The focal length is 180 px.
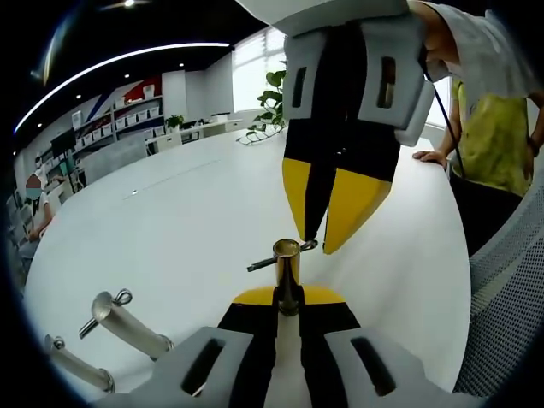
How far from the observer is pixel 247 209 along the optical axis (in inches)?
9.63

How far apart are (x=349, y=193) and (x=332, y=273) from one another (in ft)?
0.31

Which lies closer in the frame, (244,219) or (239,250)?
(239,250)

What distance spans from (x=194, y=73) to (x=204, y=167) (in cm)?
556.8

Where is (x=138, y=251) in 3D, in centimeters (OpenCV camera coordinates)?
(-16.9, 5.7, 17.5)

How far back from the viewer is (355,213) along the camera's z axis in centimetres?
7.0

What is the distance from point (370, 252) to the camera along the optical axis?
0.15 m

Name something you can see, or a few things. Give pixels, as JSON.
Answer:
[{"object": "cotter pin", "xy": [273, 260]}]

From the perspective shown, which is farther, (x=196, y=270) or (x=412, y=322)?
(x=196, y=270)

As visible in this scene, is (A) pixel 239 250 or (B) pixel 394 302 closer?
(B) pixel 394 302

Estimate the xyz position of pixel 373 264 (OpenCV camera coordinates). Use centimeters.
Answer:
(9.2, 5.6, 14.0)

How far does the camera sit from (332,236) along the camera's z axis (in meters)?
0.08

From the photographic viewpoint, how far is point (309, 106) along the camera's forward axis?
0.08m

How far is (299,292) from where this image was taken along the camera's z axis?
0.10m

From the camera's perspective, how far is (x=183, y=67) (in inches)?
141.37

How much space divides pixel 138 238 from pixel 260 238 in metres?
0.18

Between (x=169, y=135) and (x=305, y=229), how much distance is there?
2.93 meters

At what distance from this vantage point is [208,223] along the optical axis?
0.720ft
